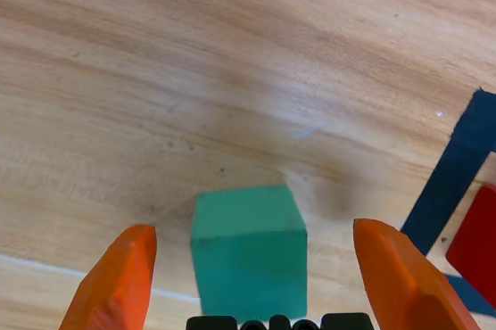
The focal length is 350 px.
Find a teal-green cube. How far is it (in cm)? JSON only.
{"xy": [249, 239], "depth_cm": 11.7}
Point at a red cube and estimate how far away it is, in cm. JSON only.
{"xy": [483, 252], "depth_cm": 15.1}
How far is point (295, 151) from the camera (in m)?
0.147
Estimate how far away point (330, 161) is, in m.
0.149
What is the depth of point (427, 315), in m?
0.093
